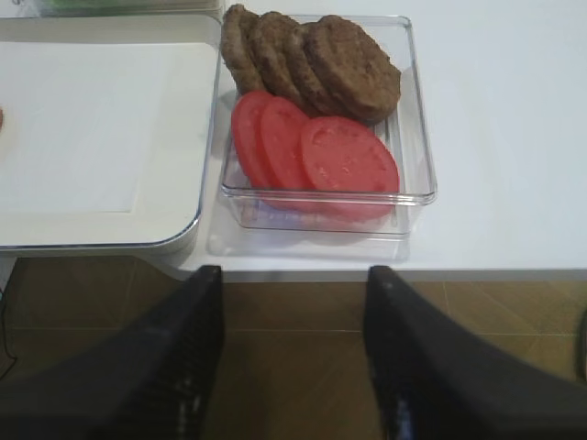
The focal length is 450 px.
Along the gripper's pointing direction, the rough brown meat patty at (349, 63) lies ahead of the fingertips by 25.1 centimeters.
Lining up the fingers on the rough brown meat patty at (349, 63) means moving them 4.3 centimeters to the right and 4.3 centimeters up.
